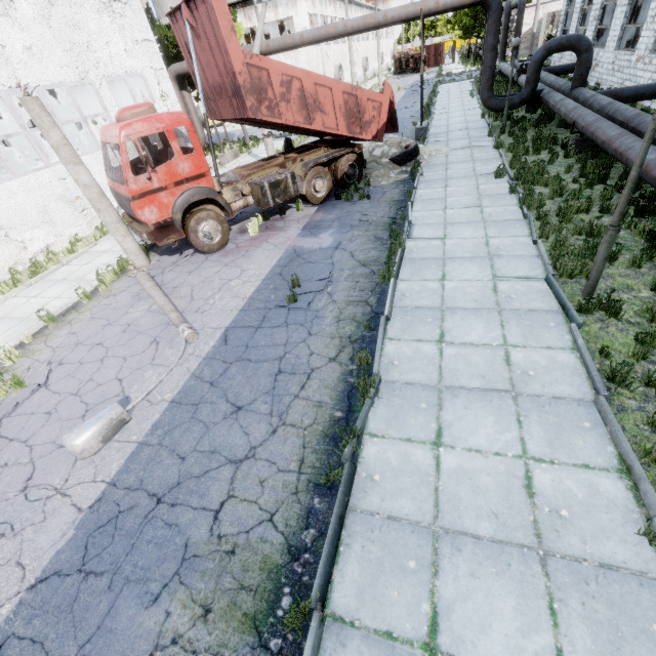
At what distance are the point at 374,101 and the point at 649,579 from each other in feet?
44.3

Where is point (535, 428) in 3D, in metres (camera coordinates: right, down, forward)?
(2.68, 1.31, 4.24)

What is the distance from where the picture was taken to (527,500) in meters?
3.63

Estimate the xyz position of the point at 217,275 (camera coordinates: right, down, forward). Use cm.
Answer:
(-309, -148, 921)

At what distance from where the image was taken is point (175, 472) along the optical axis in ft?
15.3

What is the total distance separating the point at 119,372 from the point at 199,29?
9.19 m

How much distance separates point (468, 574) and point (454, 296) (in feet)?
15.5

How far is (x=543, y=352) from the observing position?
17.0 feet

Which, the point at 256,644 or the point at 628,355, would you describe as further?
the point at 628,355

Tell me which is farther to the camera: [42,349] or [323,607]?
[42,349]

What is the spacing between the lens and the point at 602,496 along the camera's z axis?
354cm

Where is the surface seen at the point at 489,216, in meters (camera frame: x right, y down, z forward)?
(4.50, -3.10, 9.14)

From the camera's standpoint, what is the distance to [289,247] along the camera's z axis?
982cm

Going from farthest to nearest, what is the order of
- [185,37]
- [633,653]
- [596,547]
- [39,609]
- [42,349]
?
[185,37]
[42,349]
[39,609]
[596,547]
[633,653]

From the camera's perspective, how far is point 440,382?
16.6 feet

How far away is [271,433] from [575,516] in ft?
12.3

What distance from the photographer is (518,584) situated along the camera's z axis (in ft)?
10.2

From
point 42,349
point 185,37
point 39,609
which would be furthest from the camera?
point 185,37

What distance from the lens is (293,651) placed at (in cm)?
302

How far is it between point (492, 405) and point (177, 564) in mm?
4420

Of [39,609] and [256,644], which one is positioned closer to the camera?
[256,644]

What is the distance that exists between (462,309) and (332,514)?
14.3 ft

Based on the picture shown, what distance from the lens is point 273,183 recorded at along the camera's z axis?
1045 cm
